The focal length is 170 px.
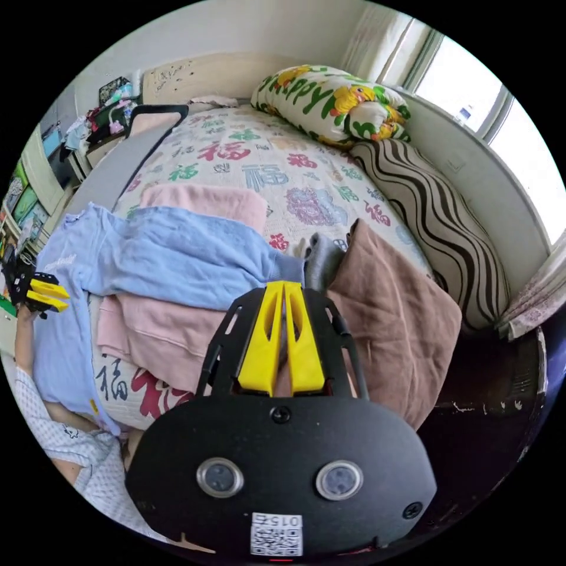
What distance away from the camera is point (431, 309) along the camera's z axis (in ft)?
0.652

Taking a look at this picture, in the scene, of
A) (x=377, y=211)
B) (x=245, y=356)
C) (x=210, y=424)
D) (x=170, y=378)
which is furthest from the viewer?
(x=377, y=211)

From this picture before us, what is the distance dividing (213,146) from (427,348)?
0.914 meters

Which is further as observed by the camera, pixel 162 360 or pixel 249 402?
pixel 162 360

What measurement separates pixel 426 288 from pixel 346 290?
145 millimetres

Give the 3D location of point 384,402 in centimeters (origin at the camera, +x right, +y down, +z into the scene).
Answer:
(13.6, 15.6, 16.7)

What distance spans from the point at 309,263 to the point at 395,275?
14.0cm

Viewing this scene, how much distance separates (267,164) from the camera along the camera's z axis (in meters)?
0.499

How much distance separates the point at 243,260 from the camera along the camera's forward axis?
25.3 cm

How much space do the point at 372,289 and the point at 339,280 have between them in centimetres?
4.9

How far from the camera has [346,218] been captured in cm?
45.1

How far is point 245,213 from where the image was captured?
0.285m

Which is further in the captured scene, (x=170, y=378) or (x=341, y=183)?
(x=341, y=183)

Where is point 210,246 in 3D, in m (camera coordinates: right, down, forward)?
(-0.117, -0.063, 0.245)

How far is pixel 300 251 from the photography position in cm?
30.6

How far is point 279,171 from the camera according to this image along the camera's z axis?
1.609ft

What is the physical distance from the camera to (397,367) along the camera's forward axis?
0.179 metres

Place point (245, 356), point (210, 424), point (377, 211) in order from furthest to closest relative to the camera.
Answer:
point (377, 211), point (245, 356), point (210, 424)

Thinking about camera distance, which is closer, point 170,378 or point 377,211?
point 170,378

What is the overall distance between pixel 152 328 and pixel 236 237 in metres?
0.199

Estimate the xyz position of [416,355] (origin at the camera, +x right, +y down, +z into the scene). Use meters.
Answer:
(0.196, 0.101, 0.186)

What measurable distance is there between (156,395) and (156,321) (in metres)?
0.156

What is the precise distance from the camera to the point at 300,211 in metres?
0.423
